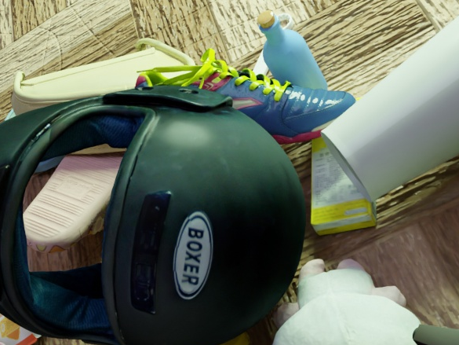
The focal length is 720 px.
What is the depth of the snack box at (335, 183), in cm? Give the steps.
Edges: (321, 135), (337, 233)
True size across the line of sight ≈ 10.2 cm
Size in the image = √((337 − 321)² + (233 − 135)²) = 99 px
Distance from the camera = focal length × true size ÷ size in the image = 720 × 10.2 ÷ 99 = 74.2 cm
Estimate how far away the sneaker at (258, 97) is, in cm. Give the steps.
Edges: (145, 70), (324, 126)
True size across the line of sight ≈ 19.7 cm
Size in the image = √((324 − 145)² + (126 − 70)²) = 188 px
Distance from the camera = focal length × true size ÷ size in the image = 720 × 19.7 ÷ 188 = 75.4 cm
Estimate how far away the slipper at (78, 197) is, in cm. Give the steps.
Edges: (107, 154), (35, 250)
True size across the line of sight ≈ 14.7 cm
Size in the image = √((107 − 35)² + (250 − 154)²) = 120 px
Distance from the camera = focal length × true size ÷ size in the image = 720 × 14.7 ÷ 120 = 88.2 cm
